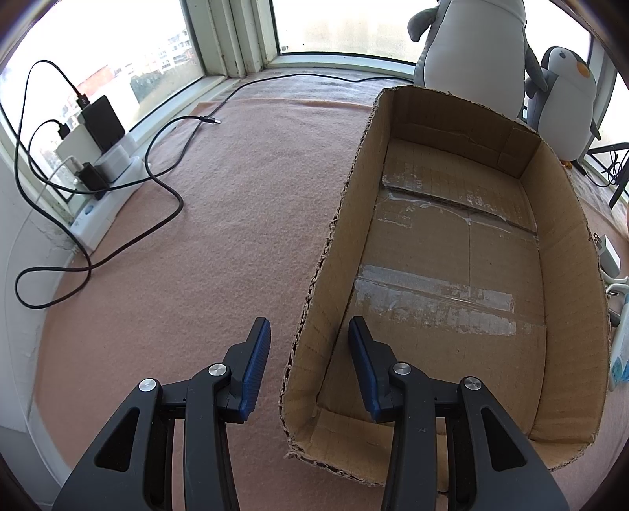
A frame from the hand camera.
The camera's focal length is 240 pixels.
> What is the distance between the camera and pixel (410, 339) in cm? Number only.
12.4
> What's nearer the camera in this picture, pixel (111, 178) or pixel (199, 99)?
pixel (111, 178)
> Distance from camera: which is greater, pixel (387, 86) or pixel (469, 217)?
pixel (387, 86)
